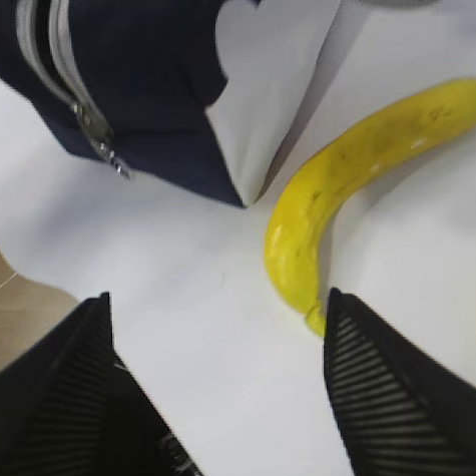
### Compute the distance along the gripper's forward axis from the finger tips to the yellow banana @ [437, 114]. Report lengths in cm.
20.0

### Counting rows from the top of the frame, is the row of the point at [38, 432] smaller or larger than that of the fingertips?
larger

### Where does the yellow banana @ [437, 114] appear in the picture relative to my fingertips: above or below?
above

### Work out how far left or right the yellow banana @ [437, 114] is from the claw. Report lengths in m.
right 0.139

